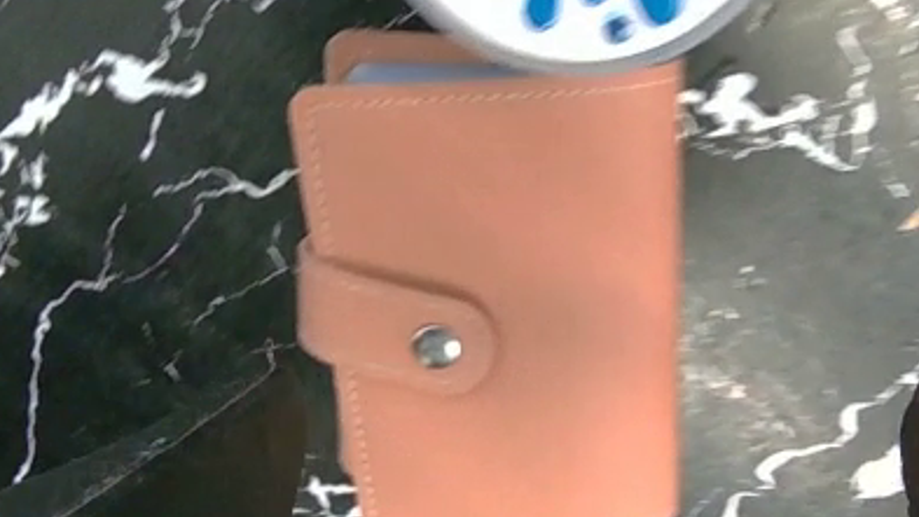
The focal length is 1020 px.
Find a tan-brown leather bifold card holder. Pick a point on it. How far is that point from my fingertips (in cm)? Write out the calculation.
Where the fingertips would meet: pixel (594, 400), depth ≈ 14.9 cm
Tan-brown leather bifold card holder: pixel (487, 176), depth ≈ 20.0 cm
Ahead = object depth - fingertip depth = 20.0 - 14.9 = 5.1 cm
Right of the fingertips ≈ -2.2 cm
Down from the fingertips ≈ -3.8 cm
Distance = sqrt(ahead^2 + right^2 + down^2) = sqrt(5.1^2 + (-2.2)^2 + (-3.8)^2) = 6.7 cm
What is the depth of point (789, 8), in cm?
21.0
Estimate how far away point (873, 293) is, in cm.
23.1
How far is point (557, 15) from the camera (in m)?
0.14
